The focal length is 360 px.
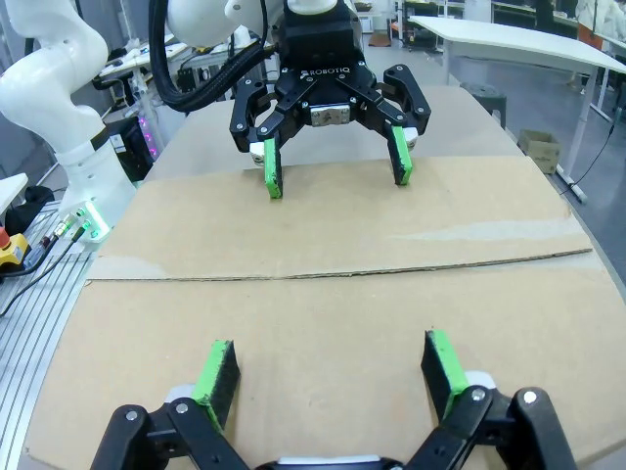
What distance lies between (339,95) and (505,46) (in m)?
1.212

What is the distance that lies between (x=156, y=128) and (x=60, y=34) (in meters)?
1.818

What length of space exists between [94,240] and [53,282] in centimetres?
12.4

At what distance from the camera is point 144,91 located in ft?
6.046

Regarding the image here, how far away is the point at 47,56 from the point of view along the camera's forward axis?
0.395m

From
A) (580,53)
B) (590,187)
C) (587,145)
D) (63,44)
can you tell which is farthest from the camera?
(587,145)

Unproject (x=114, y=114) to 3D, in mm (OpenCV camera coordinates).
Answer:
(-2175, -1374, 3202)

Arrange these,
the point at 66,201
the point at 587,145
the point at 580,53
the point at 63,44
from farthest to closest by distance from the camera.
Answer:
the point at 587,145 > the point at 580,53 > the point at 66,201 > the point at 63,44

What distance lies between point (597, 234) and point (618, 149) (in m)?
1.375

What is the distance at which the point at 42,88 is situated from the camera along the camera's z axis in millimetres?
400

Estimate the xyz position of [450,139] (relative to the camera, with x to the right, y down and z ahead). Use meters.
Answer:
(0.200, -0.155, 0.496)

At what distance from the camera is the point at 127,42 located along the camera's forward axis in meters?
3.621

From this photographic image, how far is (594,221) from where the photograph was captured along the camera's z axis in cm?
151.9

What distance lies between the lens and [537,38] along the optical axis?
1.239 m

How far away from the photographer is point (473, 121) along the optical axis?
537 millimetres

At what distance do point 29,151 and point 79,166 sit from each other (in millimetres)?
3185

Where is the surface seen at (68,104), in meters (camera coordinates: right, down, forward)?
(-0.419, -0.233, 0.462)

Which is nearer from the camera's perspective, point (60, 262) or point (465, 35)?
point (60, 262)

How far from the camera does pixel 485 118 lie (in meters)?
0.547

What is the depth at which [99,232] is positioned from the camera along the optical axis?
61.4 cm

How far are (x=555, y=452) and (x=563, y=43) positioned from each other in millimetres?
1935

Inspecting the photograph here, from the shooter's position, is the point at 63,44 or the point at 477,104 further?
the point at 477,104

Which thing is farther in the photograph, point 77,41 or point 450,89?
point 450,89
